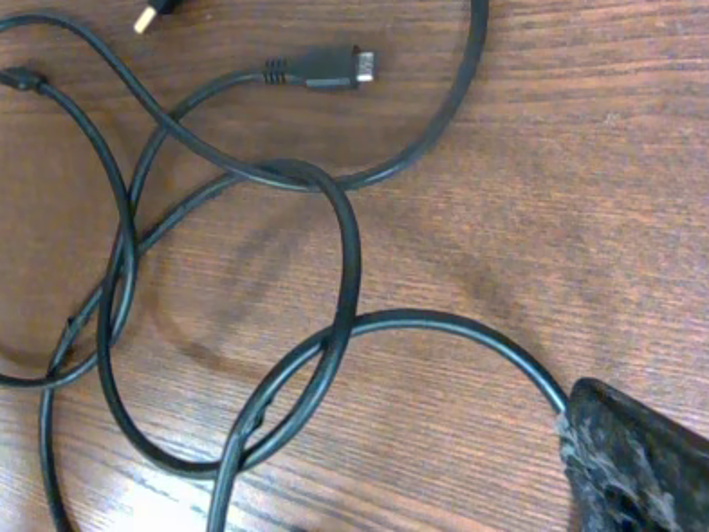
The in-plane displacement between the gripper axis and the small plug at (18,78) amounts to 130 millimetres left and 7 millimetres up.
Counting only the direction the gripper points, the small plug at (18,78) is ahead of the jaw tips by 222 millimetres.
